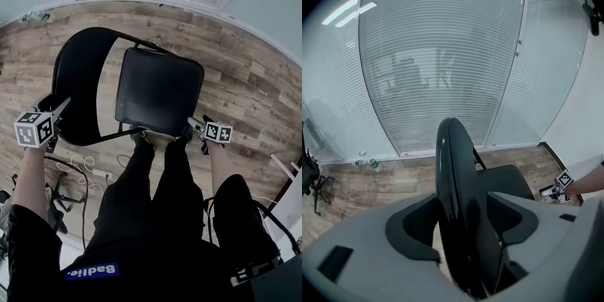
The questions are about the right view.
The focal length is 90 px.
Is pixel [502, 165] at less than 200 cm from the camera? Yes
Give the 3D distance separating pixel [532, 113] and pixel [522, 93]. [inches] 13.9 in
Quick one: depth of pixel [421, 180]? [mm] 937 mm
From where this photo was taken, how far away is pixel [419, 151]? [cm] 110.5 cm
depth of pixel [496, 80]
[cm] 56.4 cm
